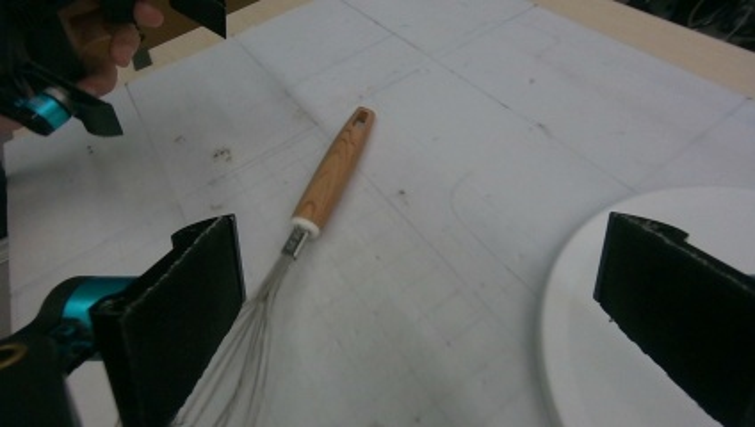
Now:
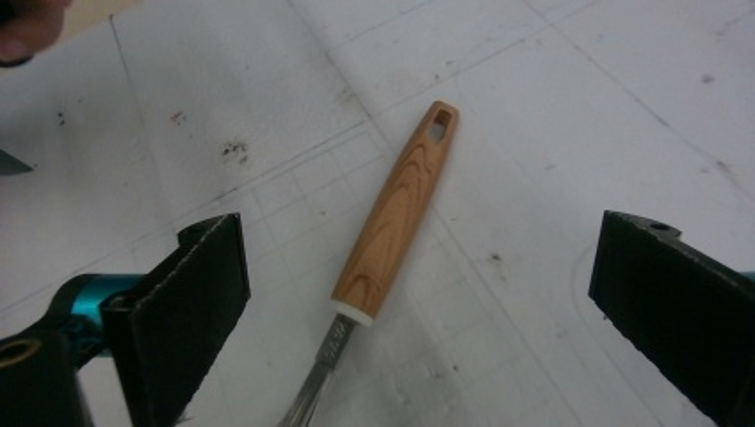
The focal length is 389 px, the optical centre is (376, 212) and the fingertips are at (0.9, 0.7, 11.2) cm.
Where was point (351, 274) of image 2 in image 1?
[303, 201]
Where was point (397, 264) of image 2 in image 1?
[335, 199]
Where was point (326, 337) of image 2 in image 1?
[287, 240]
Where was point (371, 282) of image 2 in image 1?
[316, 205]
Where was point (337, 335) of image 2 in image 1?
[295, 237]
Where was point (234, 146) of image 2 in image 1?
[221, 151]
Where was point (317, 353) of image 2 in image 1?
[281, 249]
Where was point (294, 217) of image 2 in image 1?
[265, 187]
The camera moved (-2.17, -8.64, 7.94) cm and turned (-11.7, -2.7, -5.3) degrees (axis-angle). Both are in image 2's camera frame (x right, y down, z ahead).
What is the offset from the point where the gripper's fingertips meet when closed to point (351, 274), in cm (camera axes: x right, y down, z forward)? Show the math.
Same point in image 1: (303, 201)
Lens distortion: small
Corrected for the turn = (303, 201) rotated by (11.7, 2.7, 5.3) degrees = (325, 114)
Parallax in y = 114 - 274 = -160 px
Pixels from centre = 114 - 212 = -98 px
Depth = (focal length × move down - pixels from centre × move ahead) / parallax = (389 × (-8.64) - (-98) × 7.94) / (-160) = (-3360.96 - (-778.12)) / (-160) = -2582.84 / (-160) = 16.1 cm
Right of the camera = (x - centre x) × depth / focal length = (351 - 376) × 16.1 / 389 = -1.0 cm
Down from the camera = (y - centre y) × depth / focal length = (274 - 212) × 16.1 / 389 = 2.6 cm
Offset = (right, down, depth) - fingertips = (-1.0, 2.6, 16.1) - (0.9, 0.7, 11.2) = (-1.9, 1.9, 4.9) cm
Is that point where the fingertips would close? no
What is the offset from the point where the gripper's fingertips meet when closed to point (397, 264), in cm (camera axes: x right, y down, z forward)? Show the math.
Same point in image 1: (335, 199)
Lens distortion: small
Corrected for the turn = (335, 199) rotated by (11.7, 2.7, 5.3) degrees = (358, 115)
Parallax in y = 115 - 264 = -149 px
Pixels from centre = 115 - 212 = -97 px
Depth = (focal length × move down - pixels from centre × move ahead) / parallax = (389 × (-8.64) - (-97) × 7.94) / (-149) = (-3360.96 - (-770.18)) / (-149) = -2590.78 / (-149) = 17.4 cm
Right of the camera = (x - centre x) × depth / focal length = (397 - 376) × 17.4 / 389 = 0.9 cm
Down from the camera = (y - centre y) × depth / focal length = (264 - 212) × 17.4 / 389 = 2.3 cm
Offset = (right, down, depth) - fingertips = (0.9, 2.3, 17.4) - (0.9, 0.7, 11.2) = (0.0, 1.6, 6.2) cm
Is that point where the fingertips would close? no
